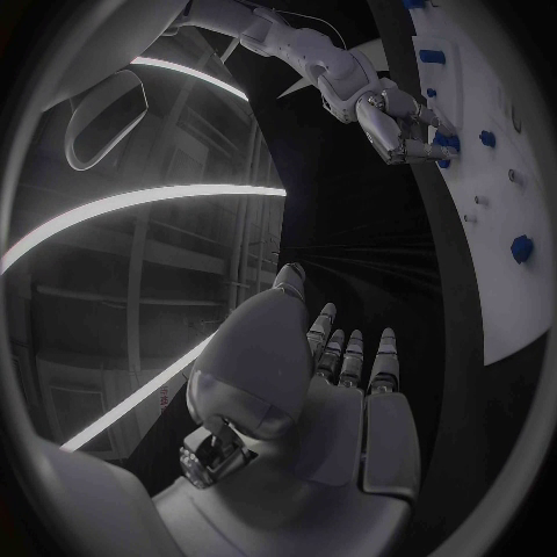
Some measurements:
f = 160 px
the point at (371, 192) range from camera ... 1078 mm
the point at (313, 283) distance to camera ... 1082 mm
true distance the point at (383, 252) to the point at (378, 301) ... 326 mm
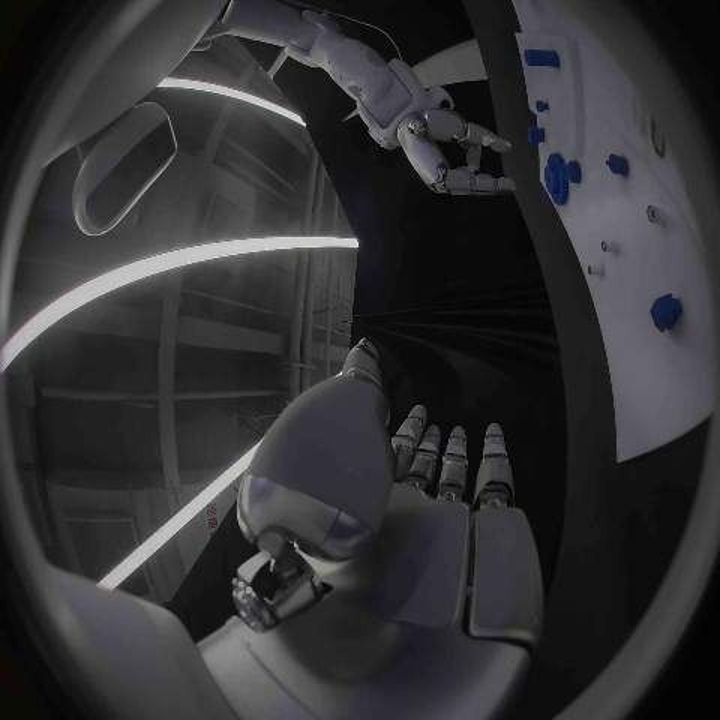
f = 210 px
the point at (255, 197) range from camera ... 2003 mm
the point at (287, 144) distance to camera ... 2216 mm
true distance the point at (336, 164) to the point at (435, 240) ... 851 mm
